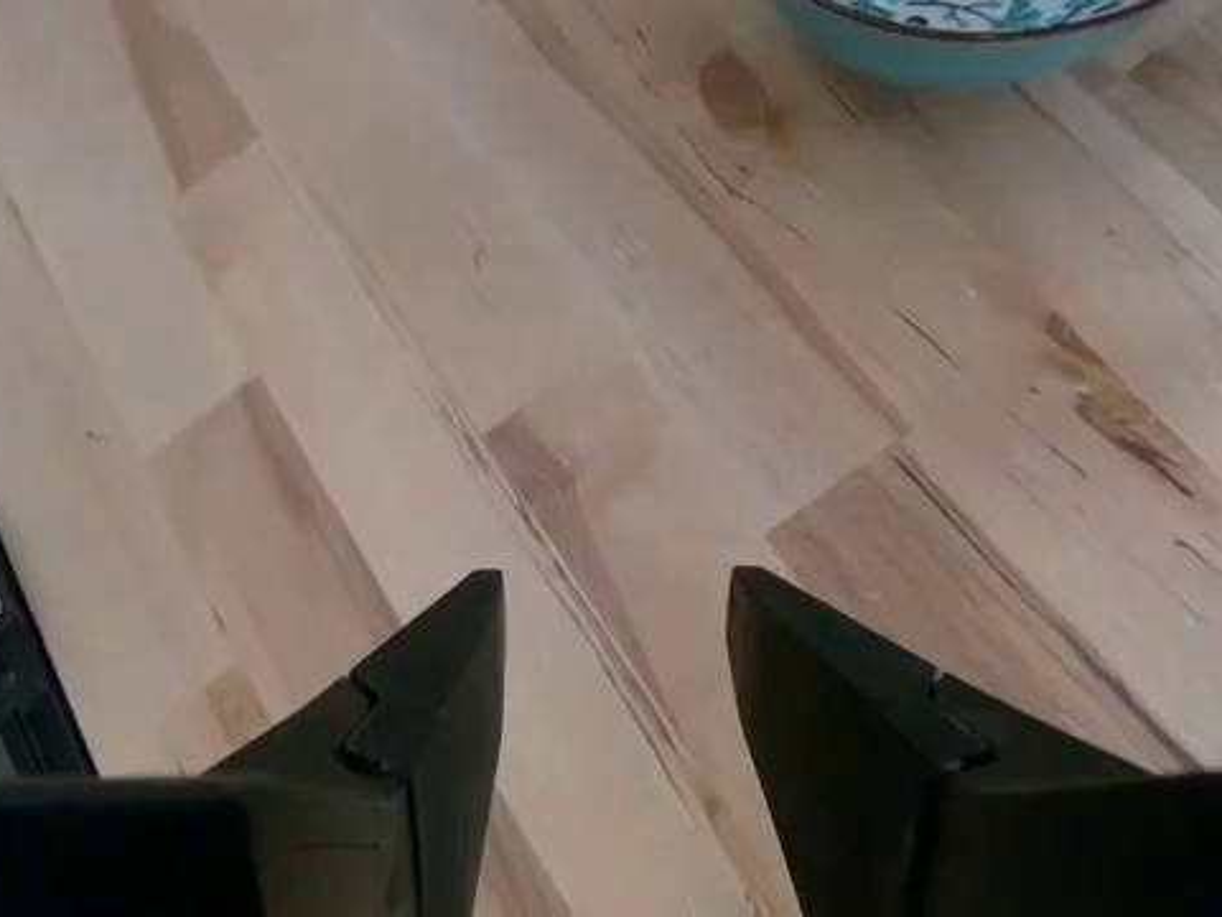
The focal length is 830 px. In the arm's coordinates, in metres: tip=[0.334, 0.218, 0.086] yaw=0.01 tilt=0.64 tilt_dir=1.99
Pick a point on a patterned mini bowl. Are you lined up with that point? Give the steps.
Patterned mini bowl: at (920, 42)
Spot straight below the gripper: (703, 621)
Gap right in the image ≈ 0.052 m
Gap up in the image ≈ 0.111 m
Image right, in the arm's axes = (cos(yaw), sin(yaw)) = (cos(0.01), sin(0.01)) = (1.000, 0.010)
Image up, in the arm's axes = (-sin(yaw), cos(yaw)) = (-0.010, 1.000)
Move = gap right · image right + gap up · image up = 0.052 · (1.000, 0.010) + 0.111 · (-0.010, 1.000) = (0.051, 0.112) m
Target = tip + move = (0.334, 0.218) + (0.051, 0.112) = (0.385, 0.330) m
Distance to move = √(0.051² + 0.112²) = 0.123 m
Lined up (within 0.02 m)? 0.123 ≥ 0.02, so no
